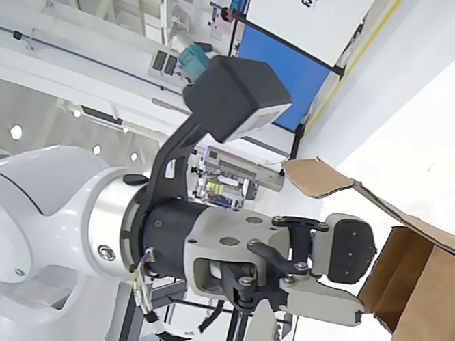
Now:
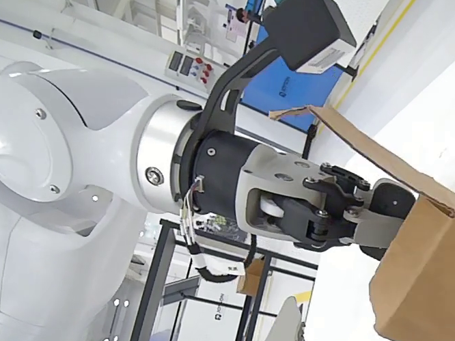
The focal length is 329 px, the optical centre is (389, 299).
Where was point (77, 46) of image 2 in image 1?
[58, 47]
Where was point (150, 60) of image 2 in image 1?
[134, 60]
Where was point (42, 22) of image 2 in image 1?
[22, 22]
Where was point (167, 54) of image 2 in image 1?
[150, 53]
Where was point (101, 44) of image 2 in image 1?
[83, 43]
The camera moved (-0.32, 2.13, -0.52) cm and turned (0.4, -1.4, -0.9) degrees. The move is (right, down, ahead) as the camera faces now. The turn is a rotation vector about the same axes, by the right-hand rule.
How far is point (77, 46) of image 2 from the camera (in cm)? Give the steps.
Same point in image 1: (58, 47)
Lens distortion: too large to triangulate
Depth ≈ 269.9 cm
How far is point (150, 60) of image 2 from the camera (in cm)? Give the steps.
Same point in image 1: (134, 60)
Lens distortion: too large to triangulate
Depth ≈ 287.5 cm
